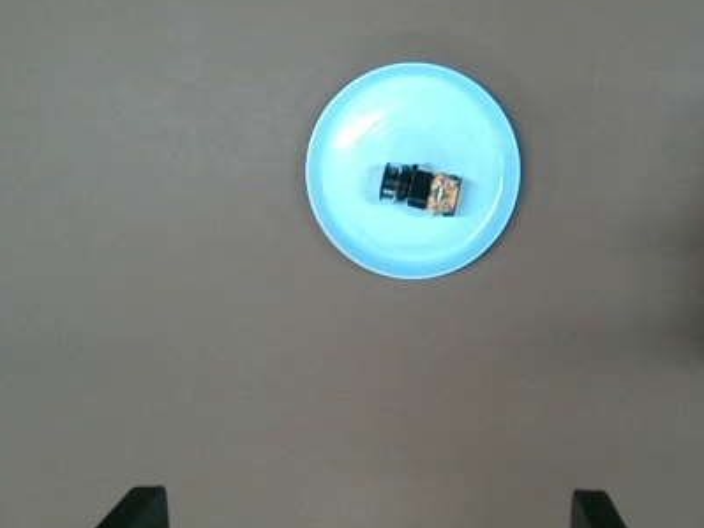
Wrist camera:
Let me know the depth of pixel <489, 212>. Measure in centimeters.
Answer:
59.2 cm from the camera.
Let me know the depth of the blue plate at <373, 235>. Measure in centimeters.
Answer:
61.5 cm from the camera.
Let me know the depth of the orange switch at <422, 188>. Measure in centimeters.
Answer:
58.5 cm from the camera.
